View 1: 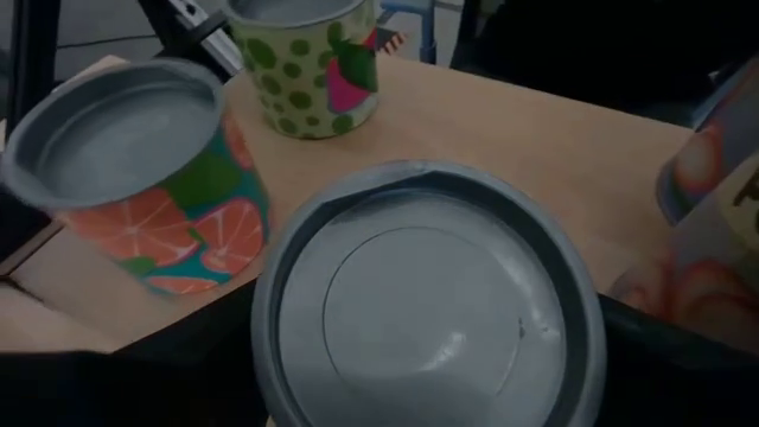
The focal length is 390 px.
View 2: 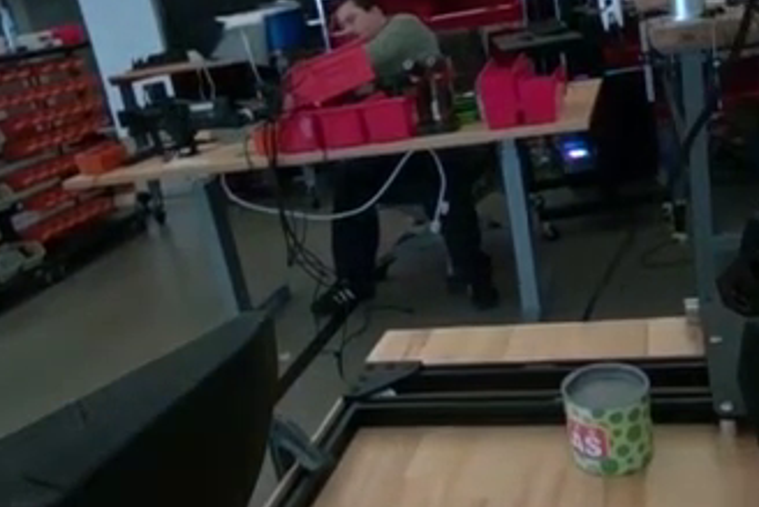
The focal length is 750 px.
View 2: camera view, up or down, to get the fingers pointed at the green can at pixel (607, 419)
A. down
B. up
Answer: A.
